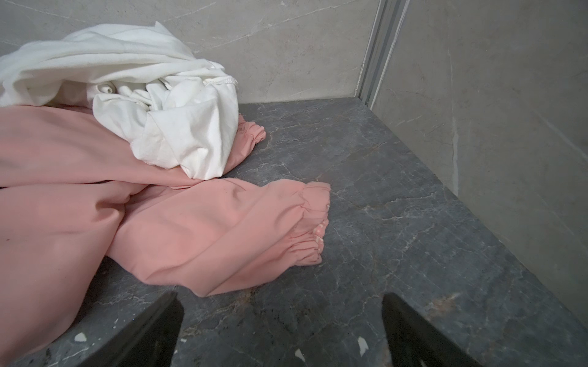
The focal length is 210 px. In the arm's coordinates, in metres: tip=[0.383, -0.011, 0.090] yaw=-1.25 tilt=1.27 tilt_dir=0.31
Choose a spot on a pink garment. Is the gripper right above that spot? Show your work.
Pink garment: pixel (231, 241)
Where the gripper would land: (276, 343)
Error right in the image ≈ -0.036 m
Error up in the image ≈ 0.053 m
Image right, in the arm's axes = (cos(yaw), sin(yaw)) = (cos(-1.25), sin(-1.25)) = (0.315, -0.949)
Image up, in the arm's axes = (-sin(yaw), cos(yaw)) = (0.949, 0.315)
Move = error right × image right + error up × image up = -0.036 × (0.315, -0.949) + 0.053 × (0.949, 0.315) = (0.039, 0.051) m
Goal = tip + move = (0.383, -0.011) + (0.039, 0.051) = (0.422, 0.040) m
Distance to move = √(0.039² + 0.051²) = 0.064 m
Lined up (within 0.02 m)? 0.064 ≥ 0.02, so no
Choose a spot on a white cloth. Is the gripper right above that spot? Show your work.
White cloth: pixel (160, 96)
Where the gripper would land: (276, 343)
Error right in the image ≈ -0.143 m
Error up in the image ≈ 0.215 m
Image right, in the arm's axes = (cos(yaw), sin(yaw)) = (cos(-1.25), sin(-1.25)) = (0.315, -0.949)
Image up, in the arm's axes = (-sin(yaw), cos(yaw)) = (0.949, 0.315)
Move = error right × image right + error up × image up = -0.143 × (0.315, -0.949) + 0.215 × (0.949, 0.315) = (0.159, 0.203) m
Goal = tip + move = (0.383, -0.011) + (0.159, 0.203) = (0.542, 0.192) m
Distance to move = √(0.159² + 0.203²) = 0.258 m
Lined up (within 0.02 m)? 0.258 ≥ 0.02, so no
